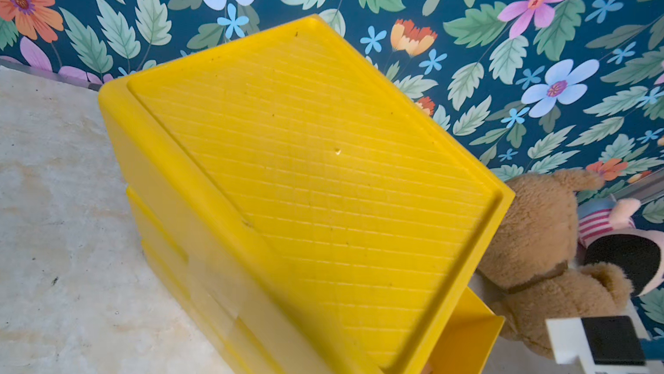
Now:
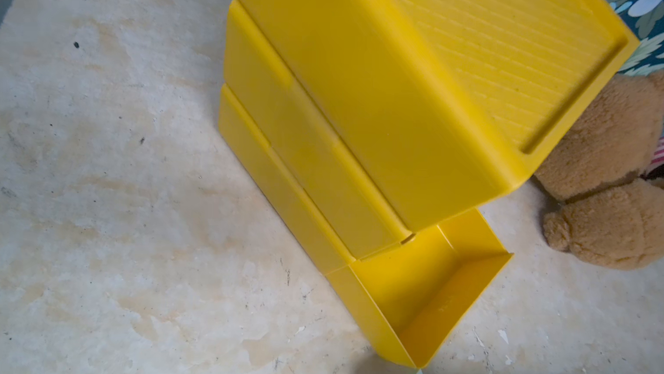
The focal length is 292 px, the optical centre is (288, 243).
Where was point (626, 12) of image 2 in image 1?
[527, 114]
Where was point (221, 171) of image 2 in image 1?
[140, 303]
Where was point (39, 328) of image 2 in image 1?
out of view
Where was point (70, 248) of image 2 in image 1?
out of view
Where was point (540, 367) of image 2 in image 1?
out of view
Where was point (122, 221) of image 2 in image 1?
out of view
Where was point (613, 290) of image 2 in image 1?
out of view
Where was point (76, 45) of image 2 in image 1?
out of view
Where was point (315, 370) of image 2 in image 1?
out of view
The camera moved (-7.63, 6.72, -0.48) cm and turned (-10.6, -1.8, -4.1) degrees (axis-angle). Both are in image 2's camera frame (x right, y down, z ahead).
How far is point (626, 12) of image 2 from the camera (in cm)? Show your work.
Match in image 1: (527, 114)
Lens distortion: small, but non-square pixels can throw off triangulation
Depth ≈ 43.4 cm
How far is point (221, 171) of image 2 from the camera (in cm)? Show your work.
Match in image 1: (140, 303)
Lens distortion: small
With the camera's turn undone = (140, 303) rotated by (10.6, 1.8, 4.1) degrees = (152, 238)
Parallax in x = 152 − 221 = -69 px
Pixels from centre = 152 − 288 = -136 px
Depth = (focal length × move right − pixels from centre × move ahead) ÷ parallax = (292 × (-7.63) − (-136) × (-0.48)) ÷ (-69) = (-2227.96 − 65.28) ÷ (-69) = -2293.24 ÷ (-69) = 33.2 cm
